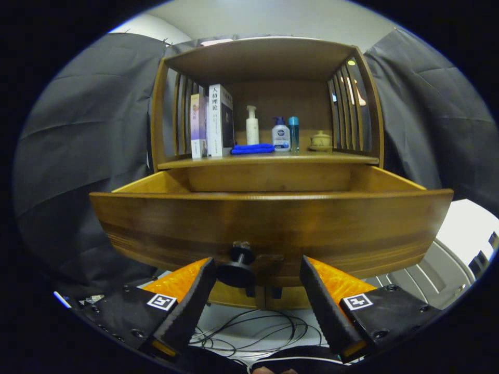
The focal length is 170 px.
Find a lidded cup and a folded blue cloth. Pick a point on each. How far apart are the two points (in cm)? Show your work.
Lidded cup: pixel (320, 139), depth ≈ 54.0 cm
Folded blue cloth: pixel (252, 148), depth ≈ 51.6 cm
Gap in the image plane ≈ 23.9 cm
Depth gap = 54.0 - 51.6 = 2.4 cm
Total distance = sqrt(gap in the image plane^2 + depth gap^2) = sqrt(23.9^2 + 2.4^2) = 24.0 cm
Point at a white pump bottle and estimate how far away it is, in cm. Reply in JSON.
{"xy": [252, 125], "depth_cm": 55.7}
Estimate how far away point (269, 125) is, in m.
0.64
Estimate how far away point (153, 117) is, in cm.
32.8
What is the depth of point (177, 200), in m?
0.14
